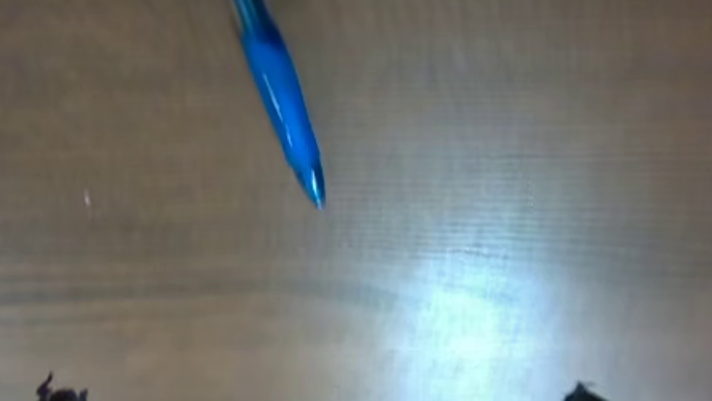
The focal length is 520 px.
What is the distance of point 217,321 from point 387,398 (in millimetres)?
82

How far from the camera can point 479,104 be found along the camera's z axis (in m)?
0.172

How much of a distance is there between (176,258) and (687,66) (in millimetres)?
183

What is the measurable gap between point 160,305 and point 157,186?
0.049 m

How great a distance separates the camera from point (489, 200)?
187 millimetres

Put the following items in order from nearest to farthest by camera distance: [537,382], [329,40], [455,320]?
[329,40], [455,320], [537,382]

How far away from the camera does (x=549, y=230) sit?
19.6cm

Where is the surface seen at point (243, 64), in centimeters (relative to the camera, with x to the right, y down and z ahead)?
(-3.4, -4.1, 15.7)

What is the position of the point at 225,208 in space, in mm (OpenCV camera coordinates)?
(-45, 3, 176)

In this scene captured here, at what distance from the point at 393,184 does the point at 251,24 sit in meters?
0.069

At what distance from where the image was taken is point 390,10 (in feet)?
0.513

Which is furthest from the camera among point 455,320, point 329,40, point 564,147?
point 455,320

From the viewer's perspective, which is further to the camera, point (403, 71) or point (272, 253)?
point (272, 253)

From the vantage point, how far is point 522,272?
0.665 ft

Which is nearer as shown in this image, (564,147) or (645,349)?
(564,147)

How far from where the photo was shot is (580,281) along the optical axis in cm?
20.8

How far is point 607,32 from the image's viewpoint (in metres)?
0.168

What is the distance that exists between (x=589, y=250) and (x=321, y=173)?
10.9cm

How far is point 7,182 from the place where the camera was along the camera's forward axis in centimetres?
16.3

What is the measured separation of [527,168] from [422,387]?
0.104 metres

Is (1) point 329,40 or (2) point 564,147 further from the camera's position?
(2) point 564,147

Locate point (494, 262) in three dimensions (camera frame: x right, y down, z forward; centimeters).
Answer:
(5.2, 2.4, 19.9)

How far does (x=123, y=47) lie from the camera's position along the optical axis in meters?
0.151
